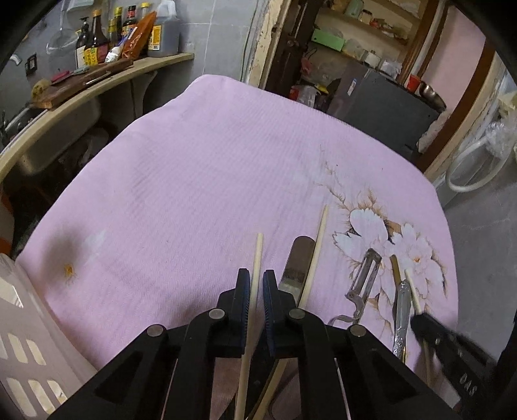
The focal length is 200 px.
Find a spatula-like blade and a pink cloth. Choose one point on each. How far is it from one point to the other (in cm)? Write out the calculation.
Spatula-like blade: at (299, 258), depth ≈ 14.1 cm
Pink cloth: at (194, 180), depth ≈ 15.9 cm
Offset across the image ≈ 10.4 cm
Depth offset = 15.9 − 14.1 = 1.8 cm
Straight-line distance = √(offset across the image² + depth offset²) = √(10.4² + 1.8²) = 10.6 cm
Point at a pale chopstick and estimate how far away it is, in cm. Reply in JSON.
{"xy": [258, 258], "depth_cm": 13.5}
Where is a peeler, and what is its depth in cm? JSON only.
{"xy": [365, 278], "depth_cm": 14.2}
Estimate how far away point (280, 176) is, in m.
0.184
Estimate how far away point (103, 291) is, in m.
0.097
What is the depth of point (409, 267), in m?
0.160
